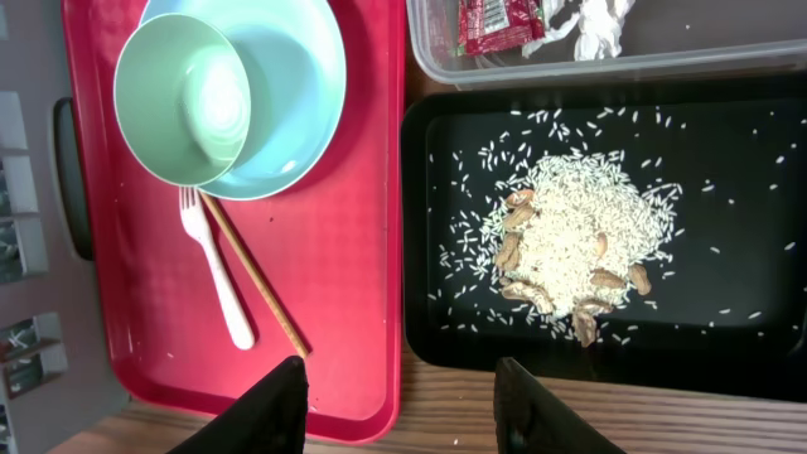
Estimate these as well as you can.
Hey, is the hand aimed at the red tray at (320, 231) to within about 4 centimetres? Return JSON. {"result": false}
